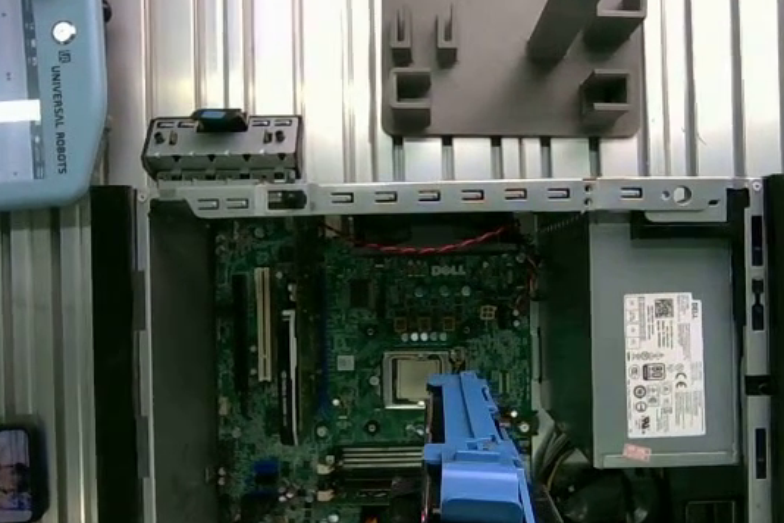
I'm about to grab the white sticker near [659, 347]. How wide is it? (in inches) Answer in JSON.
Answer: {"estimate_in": 1.7}
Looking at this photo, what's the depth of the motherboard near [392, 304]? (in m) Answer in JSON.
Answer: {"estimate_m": 0.449}
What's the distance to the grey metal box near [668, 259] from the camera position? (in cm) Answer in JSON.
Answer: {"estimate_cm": 31.2}
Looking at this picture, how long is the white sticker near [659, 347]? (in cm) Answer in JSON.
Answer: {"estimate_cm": 7.8}
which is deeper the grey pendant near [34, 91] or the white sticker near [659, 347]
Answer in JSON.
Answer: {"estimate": "grey pendant"}
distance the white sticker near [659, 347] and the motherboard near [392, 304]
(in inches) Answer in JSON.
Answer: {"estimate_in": 8.1}
